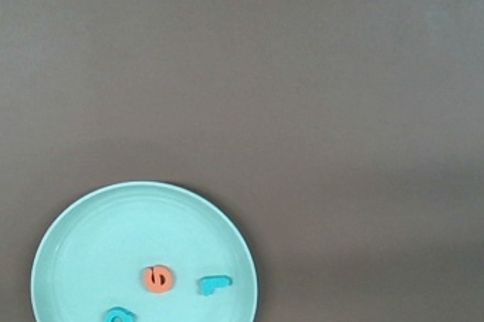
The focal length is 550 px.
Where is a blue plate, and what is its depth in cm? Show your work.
Location: (146, 287)
Edges: (31, 289), (257, 289)
Size in the image = 257 - 31 = 226 px
Real size ≈ 19.8 cm
Distance = focal length × real size / size in the image = 550 × 19.8 / 226 = 48.2 cm
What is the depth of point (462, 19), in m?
0.449
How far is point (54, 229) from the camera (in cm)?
47.0
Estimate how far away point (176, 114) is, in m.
0.474
